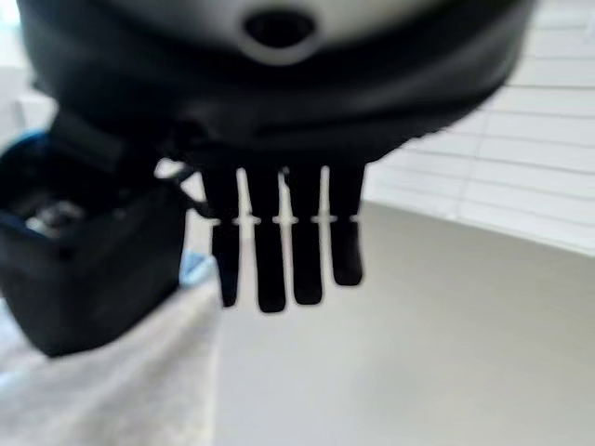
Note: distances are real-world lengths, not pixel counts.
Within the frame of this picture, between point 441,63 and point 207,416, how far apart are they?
0.365 ft

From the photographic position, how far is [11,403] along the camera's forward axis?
0.079m

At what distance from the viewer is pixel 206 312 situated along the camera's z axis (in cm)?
11.3

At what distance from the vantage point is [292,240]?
0.123m

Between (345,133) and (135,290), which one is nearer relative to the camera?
(345,133)

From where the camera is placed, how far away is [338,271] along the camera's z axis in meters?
0.119

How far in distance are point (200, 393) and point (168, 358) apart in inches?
0.70

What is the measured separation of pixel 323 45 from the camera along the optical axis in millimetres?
48

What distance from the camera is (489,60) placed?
0.051m

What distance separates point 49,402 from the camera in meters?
0.083

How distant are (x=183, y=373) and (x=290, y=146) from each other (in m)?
0.083

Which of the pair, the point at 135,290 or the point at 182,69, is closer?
the point at 182,69

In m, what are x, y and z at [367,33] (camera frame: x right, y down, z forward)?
(0.012, -0.032, 0.046)

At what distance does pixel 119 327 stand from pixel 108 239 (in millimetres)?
31

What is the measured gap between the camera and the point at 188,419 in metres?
0.087

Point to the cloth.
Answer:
(112, 390)

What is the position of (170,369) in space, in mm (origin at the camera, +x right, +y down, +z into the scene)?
(-43, 47, 97)

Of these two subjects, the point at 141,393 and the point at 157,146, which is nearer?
the point at 157,146
